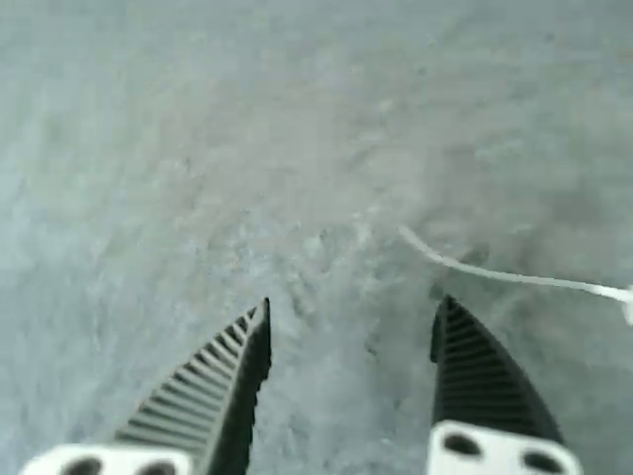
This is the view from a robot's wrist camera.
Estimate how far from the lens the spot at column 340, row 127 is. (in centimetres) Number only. 22.8
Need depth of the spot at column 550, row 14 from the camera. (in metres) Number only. 0.225
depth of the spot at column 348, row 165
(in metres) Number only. 0.221
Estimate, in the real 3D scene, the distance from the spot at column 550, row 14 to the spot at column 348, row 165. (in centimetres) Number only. 12.8
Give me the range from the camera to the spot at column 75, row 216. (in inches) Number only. 9.4
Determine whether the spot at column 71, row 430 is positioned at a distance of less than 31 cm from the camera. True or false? True
